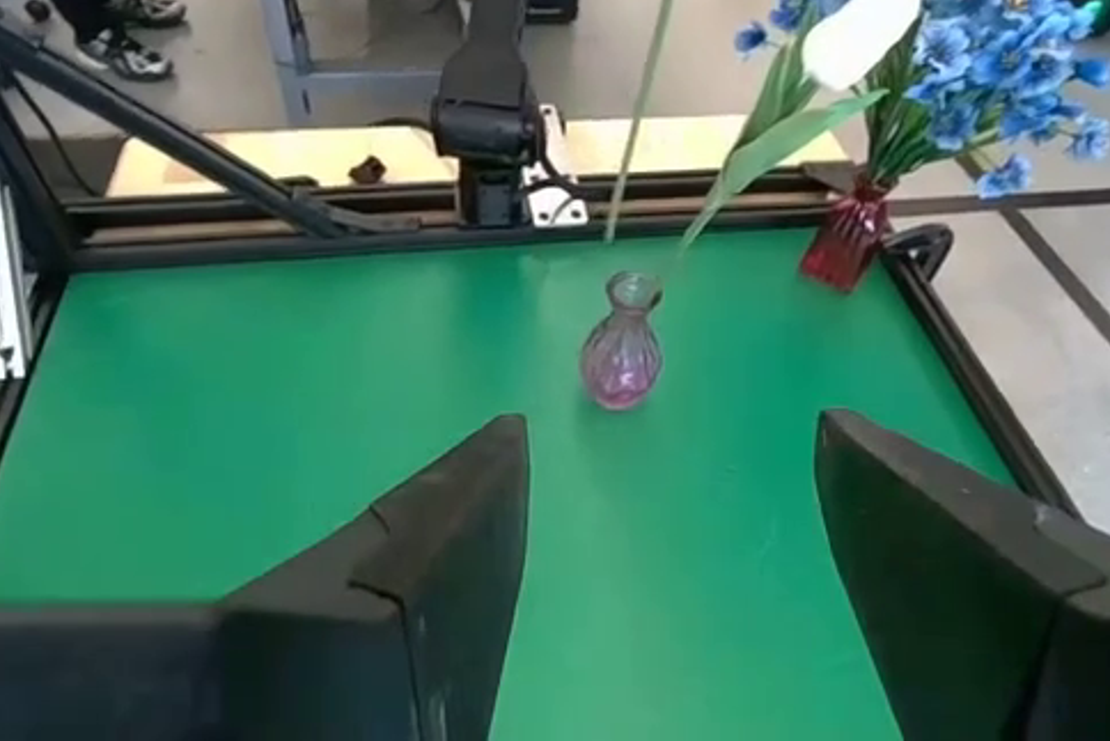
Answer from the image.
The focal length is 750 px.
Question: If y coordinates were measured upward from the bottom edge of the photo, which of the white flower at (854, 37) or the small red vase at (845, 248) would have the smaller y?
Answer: The small red vase.

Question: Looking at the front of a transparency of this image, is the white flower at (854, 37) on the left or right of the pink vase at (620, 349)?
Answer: Right.

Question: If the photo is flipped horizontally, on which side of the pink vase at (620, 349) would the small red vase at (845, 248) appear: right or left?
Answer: Left.

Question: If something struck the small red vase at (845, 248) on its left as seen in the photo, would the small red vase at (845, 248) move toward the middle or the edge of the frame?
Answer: The edge.

